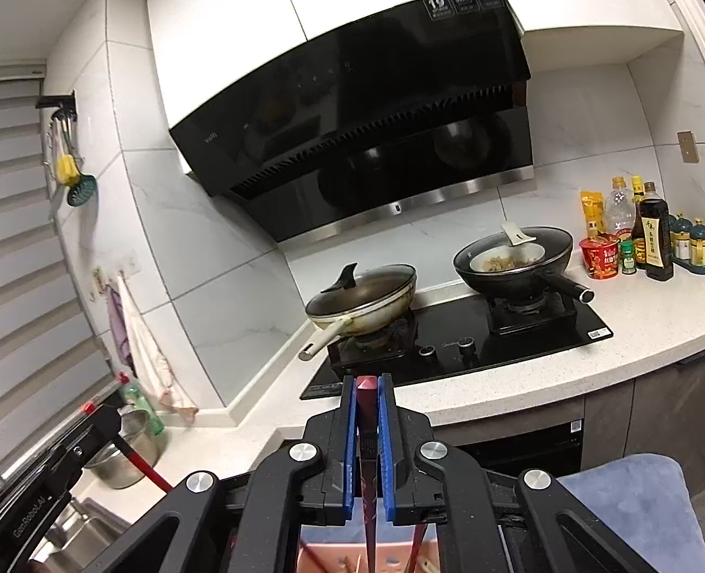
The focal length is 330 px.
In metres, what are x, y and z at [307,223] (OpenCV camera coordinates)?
(-0.150, -0.207, 1.082)

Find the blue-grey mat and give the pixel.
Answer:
[635,514]

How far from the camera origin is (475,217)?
1.01 meters

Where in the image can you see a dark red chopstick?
(369, 524)

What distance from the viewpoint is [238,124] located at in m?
0.73

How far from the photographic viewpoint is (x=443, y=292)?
3.584 feet

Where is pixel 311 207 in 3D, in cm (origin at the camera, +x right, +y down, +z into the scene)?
(-13.1, -25.1, 102.9)

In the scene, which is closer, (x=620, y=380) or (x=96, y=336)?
(x=620, y=380)

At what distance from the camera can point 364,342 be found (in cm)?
92.0

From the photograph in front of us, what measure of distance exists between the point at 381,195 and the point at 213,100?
22.02 inches

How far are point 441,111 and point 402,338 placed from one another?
0.62 m

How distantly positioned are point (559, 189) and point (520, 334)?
1.788 ft

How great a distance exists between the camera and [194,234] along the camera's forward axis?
82.3 centimetres

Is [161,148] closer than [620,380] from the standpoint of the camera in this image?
No

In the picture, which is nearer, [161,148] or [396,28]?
[396,28]

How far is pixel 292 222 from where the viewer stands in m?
1.08

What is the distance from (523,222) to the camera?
968 mm

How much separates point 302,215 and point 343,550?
0.94 metres

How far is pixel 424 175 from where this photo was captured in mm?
920
